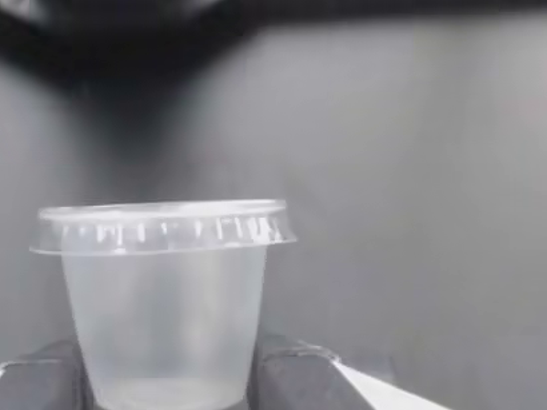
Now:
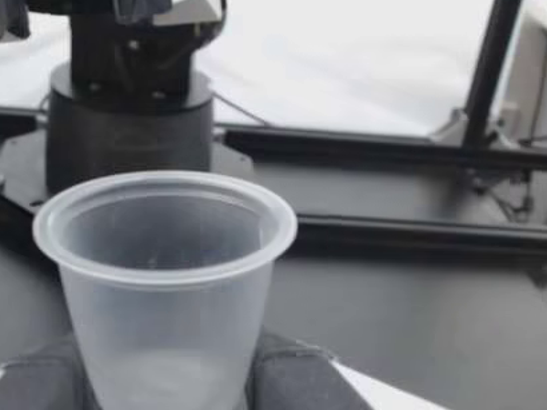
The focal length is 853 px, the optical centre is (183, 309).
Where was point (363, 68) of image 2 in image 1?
out of view
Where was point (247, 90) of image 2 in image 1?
out of view
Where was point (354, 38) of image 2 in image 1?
out of view
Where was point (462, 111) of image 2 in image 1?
out of view
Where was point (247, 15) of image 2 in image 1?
out of view
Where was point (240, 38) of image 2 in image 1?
out of view
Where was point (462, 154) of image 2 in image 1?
out of view
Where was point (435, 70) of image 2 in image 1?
out of view
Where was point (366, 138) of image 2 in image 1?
out of view
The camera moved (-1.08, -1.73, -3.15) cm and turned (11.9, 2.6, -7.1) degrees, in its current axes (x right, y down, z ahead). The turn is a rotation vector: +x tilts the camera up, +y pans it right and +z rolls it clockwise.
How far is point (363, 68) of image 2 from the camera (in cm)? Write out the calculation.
In image 1: out of view, so can't triangulate
Depth by eye ≈ 85.8 cm
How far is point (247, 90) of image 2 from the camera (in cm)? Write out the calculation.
In image 1: out of view, so can't triangulate
Depth by eye ≈ 87.8 cm
